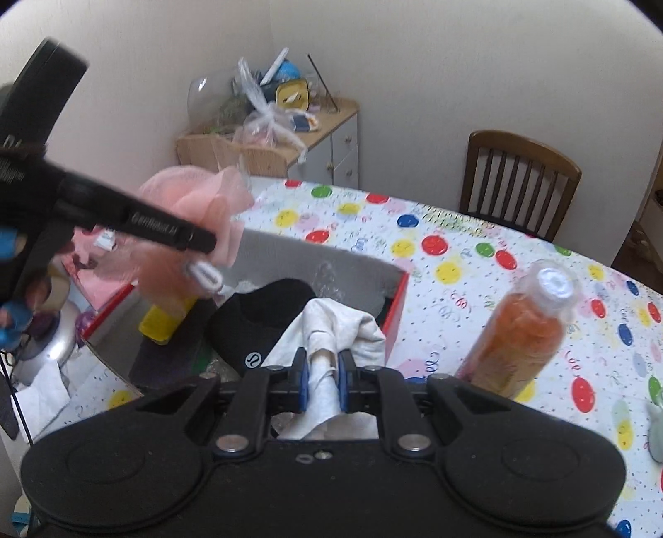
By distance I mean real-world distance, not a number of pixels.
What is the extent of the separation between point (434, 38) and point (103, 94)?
39.08 inches

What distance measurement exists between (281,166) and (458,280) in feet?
1.481

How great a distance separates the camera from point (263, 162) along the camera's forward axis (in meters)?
0.653

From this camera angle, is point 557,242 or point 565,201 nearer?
point 565,201

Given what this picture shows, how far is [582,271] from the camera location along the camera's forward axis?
0.410m

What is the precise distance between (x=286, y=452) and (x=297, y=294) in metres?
0.269

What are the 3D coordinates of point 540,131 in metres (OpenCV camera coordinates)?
(0.766, -0.535, 0.804)

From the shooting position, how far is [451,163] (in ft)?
3.445

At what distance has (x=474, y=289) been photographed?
1.316ft

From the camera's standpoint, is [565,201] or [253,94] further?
[565,201]

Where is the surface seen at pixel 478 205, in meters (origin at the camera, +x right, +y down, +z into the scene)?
(0.602, -0.302, 1.085)

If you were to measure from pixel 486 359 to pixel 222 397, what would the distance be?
0.669ft

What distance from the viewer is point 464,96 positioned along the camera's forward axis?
2.801 feet

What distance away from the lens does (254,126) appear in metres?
0.680

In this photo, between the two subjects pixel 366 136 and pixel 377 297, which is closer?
pixel 377 297

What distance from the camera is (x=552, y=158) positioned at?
2.604 ft

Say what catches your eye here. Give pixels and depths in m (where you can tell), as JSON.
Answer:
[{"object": "white cloth", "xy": [335, 327], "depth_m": 0.151}, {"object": "black cap", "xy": [265, 327]}, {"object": "orange bottle", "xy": [521, 331], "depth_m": 0.182}, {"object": "yellow sponge", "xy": [160, 323], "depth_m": 0.252}, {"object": "box", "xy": [397, 298], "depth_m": 0.262}]

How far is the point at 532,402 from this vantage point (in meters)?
0.274
